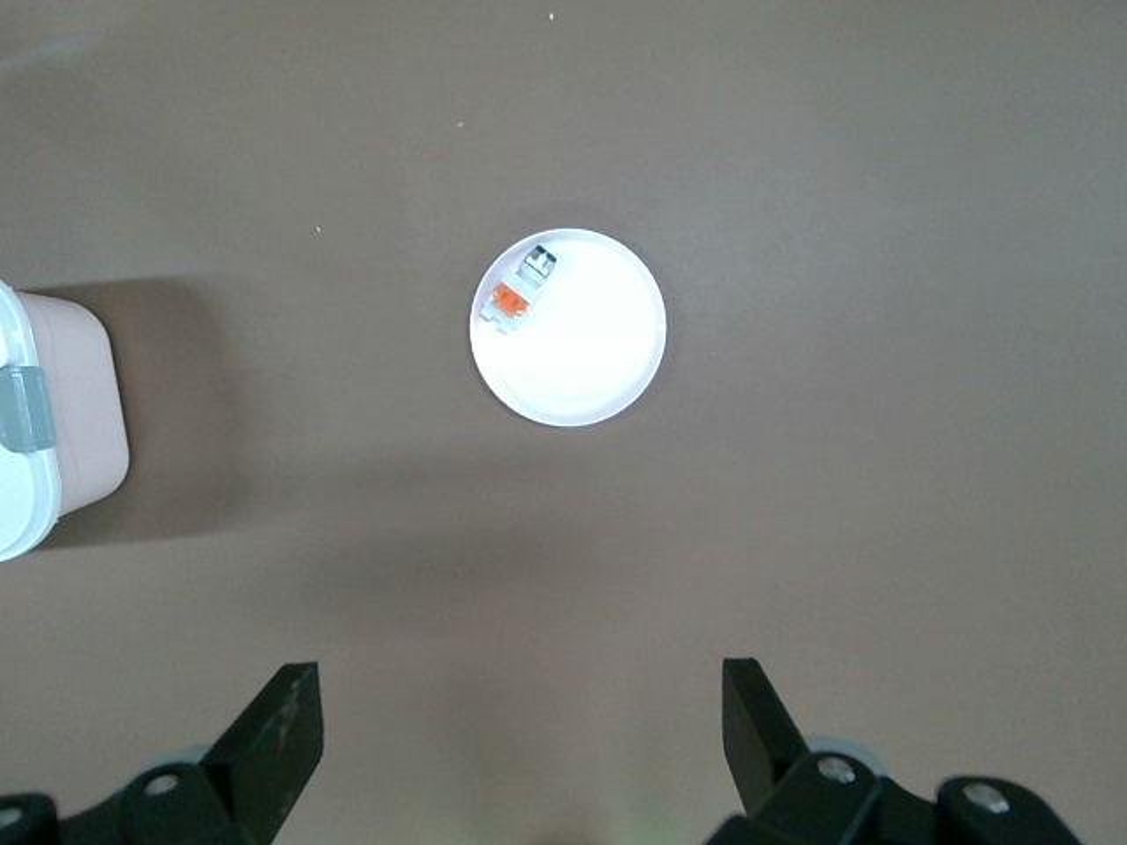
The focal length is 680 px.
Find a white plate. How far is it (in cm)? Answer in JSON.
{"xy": [585, 351], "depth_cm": 65.7}
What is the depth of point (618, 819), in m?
0.718
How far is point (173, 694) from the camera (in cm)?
71.1
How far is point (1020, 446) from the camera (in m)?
0.662
